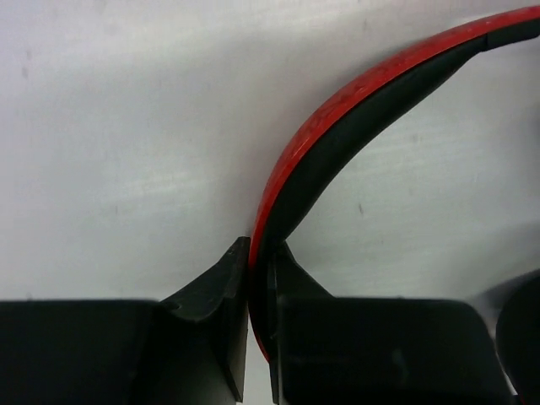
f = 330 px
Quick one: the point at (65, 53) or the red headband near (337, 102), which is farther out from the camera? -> The point at (65, 53)
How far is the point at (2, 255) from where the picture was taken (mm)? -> 159 mm
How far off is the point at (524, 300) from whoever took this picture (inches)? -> 6.6 in
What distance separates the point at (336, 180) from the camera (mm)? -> 146 mm
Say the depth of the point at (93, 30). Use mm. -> 120 mm
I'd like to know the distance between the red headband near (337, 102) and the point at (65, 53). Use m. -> 0.104 m
